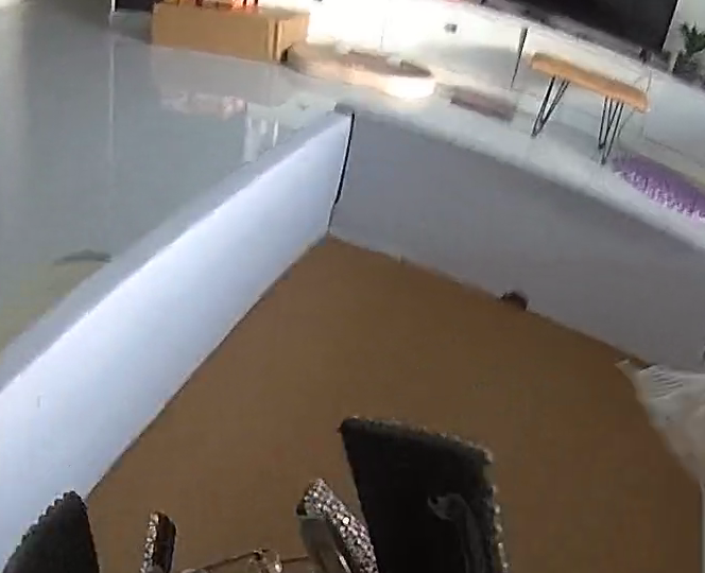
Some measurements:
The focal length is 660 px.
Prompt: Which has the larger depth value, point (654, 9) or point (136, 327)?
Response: Point (654, 9)

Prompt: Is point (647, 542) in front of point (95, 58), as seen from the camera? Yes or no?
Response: Yes

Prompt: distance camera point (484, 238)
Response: 18.7 inches

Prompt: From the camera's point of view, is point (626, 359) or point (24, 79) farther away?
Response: Point (24, 79)

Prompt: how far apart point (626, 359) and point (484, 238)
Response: 5.2 inches

